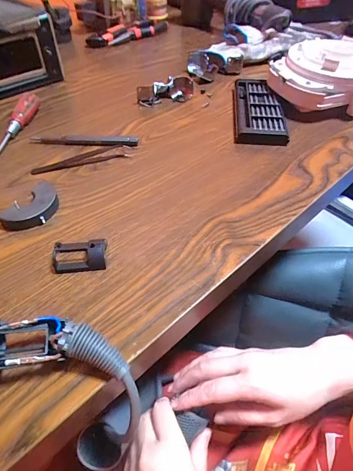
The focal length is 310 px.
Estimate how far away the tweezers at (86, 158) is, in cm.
37.8
